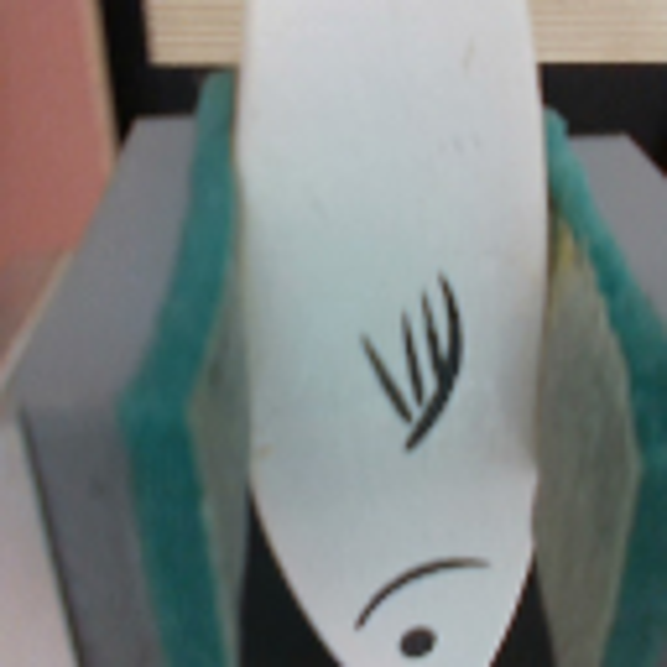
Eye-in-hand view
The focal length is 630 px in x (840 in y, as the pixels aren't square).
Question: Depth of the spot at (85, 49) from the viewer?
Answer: That's 20cm.

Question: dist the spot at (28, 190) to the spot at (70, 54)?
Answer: 4cm or so.

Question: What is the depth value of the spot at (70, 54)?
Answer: It's about 20cm away.

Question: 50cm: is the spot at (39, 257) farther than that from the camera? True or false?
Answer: false

